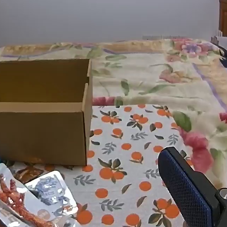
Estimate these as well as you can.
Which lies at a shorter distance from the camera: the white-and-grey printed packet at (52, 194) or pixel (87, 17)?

the white-and-grey printed packet at (52, 194)

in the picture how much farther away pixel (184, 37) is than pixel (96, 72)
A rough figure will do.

1036 mm

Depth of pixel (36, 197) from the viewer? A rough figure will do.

315 mm

